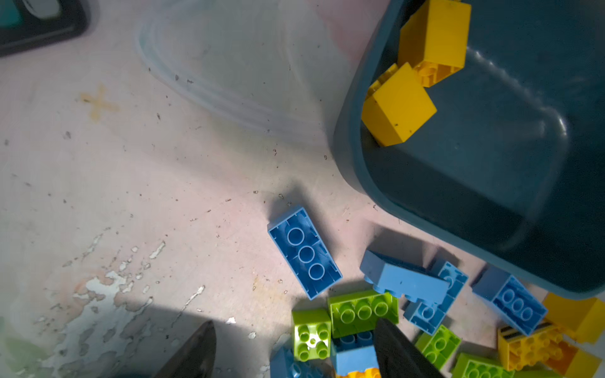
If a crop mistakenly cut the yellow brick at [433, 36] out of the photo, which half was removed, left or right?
Right.
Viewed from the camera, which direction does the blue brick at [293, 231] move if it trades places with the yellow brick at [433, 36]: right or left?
Right.
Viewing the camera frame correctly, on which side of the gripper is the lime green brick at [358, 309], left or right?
Right.
